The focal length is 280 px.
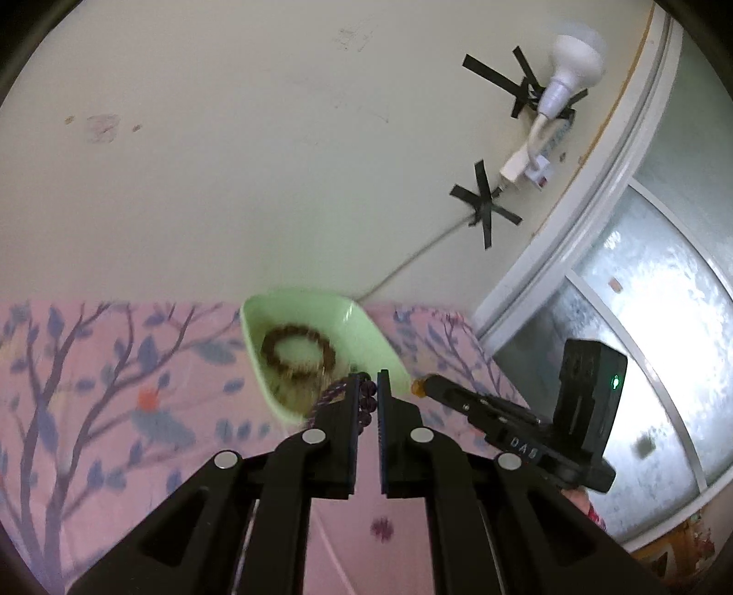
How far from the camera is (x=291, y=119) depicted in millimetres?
215

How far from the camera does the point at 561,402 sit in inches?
7.39

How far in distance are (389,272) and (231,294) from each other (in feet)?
0.76

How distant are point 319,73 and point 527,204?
456 mm

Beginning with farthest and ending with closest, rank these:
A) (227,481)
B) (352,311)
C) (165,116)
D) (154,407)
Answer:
(352,311), (154,407), (165,116), (227,481)

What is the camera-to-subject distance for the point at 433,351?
0.49 metres

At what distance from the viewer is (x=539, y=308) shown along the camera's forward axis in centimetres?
57.5

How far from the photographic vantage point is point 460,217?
16.26 inches

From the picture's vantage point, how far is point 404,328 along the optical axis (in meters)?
0.50

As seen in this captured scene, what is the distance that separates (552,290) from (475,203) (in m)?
0.32

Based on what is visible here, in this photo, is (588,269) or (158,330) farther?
(588,269)

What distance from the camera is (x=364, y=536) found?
19.4 cm

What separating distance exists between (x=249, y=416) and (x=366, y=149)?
301mm

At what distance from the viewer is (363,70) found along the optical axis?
0.20 meters

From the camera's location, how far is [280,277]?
0.34m

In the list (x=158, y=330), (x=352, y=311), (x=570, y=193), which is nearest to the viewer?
(x=158, y=330)

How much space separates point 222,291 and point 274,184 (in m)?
0.15

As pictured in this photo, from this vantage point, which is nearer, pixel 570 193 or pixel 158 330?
pixel 158 330

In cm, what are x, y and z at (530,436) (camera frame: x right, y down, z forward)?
(11.1, 9.2, 15.1)

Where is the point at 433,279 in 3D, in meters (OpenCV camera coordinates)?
(0.121, -0.032, 0.500)

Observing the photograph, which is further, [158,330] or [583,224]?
[583,224]

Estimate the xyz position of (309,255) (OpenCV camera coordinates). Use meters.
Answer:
(-0.070, -0.052, 0.342)

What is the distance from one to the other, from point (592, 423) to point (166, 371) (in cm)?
38.4
